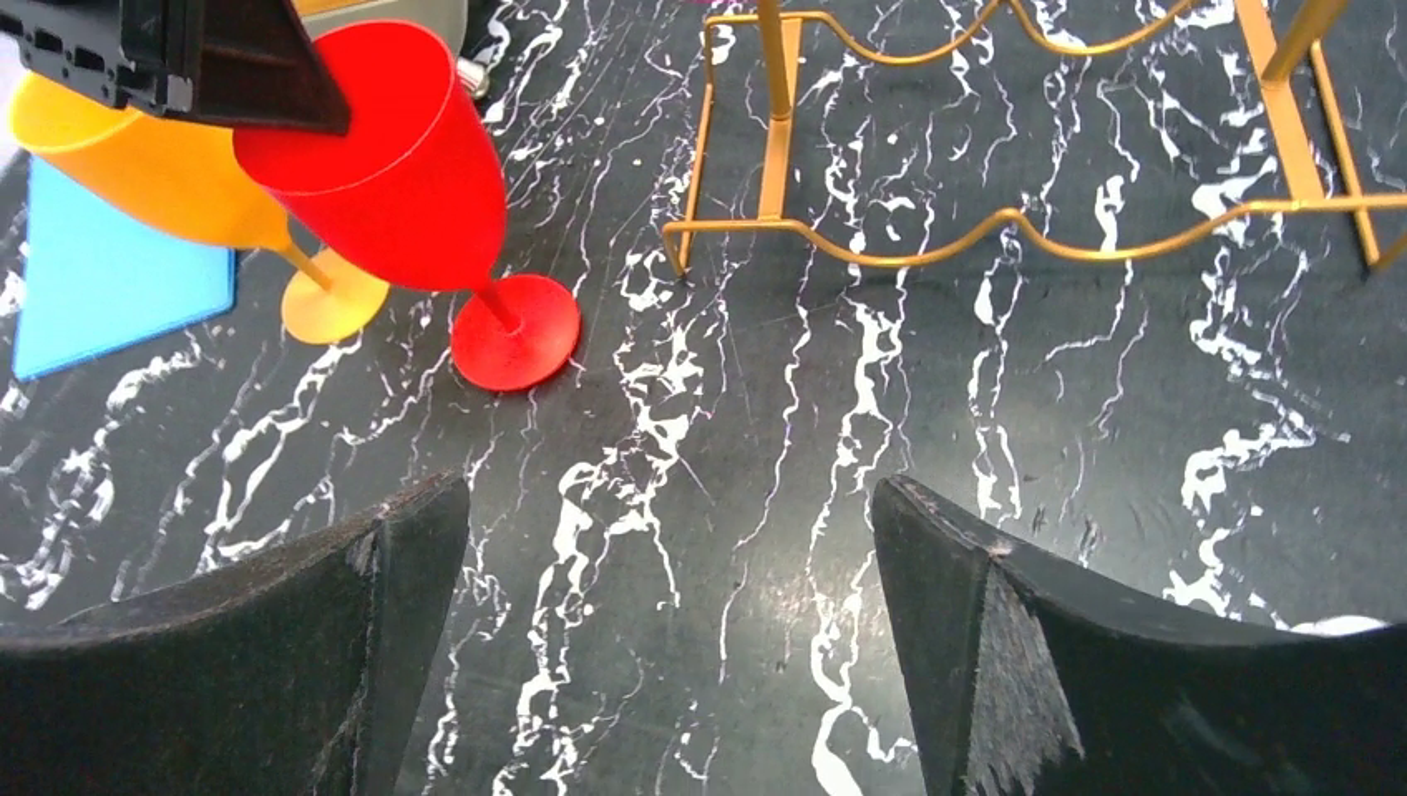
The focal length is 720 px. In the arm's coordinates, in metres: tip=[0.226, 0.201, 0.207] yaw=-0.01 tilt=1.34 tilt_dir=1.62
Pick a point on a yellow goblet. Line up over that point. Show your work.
Yellow goblet: at (148, 161)
Where the gripper would land: (779, 635)
Error right in the image ≈ -0.243 m
Error up in the image ≈ 0.183 m
Image right, in the arm's axes = (cos(yaw), sin(yaw)) = (cos(-0.01), sin(-0.01)) = (1.000, -0.010)
Image up, in the arm's axes = (-sin(yaw), cos(yaw)) = (0.010, 1.000)
Move = error right × image right + error up × image up = -0.243 × (1.000, -0.010) + 0.183 × (0.010, 1.000) = (-0.241, 0.185) m
New position = tip + move = (0.226, 0.201) + (-0.241, 0.185) = (-0.015, 0.386) m
Length of the move = √((-0.241)² + 0.185²) = 0.304 m
Already lined up (within 0.02 m)? 0.304 ≥ 0.02, so no
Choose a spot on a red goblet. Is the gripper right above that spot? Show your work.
Red goblet: at (394, 186)
Where the gripper would land: (779, 635)
Error right in the image ≈ -0.106 m
Error up in the image ≈ 0.129 m
Image right, in the arm's axes = (cos(yaw), sin(yaw)) = (cos(-0.01), sin(-0.01)) = (1.000, -0.010)
Image up, in the arm's axes = (-sin(yaw), cos(yaw)) = (0.010, 1.000)
Move = error right × image right + error up × image up = -0.106 × (1.000, -0.010) + 0.129 × (0.010, 1.000) = (-0.105, 0.130) m
New position = tip + move = (0.226, 0.201) + (-0.105, 0.130) = (0.121, 0.331) m
Length of the move = √((-0.105)² + 0.130²) = 0.167 m
Lined up (within 0.02 m)? 0.167 ≥ 0.02, so no
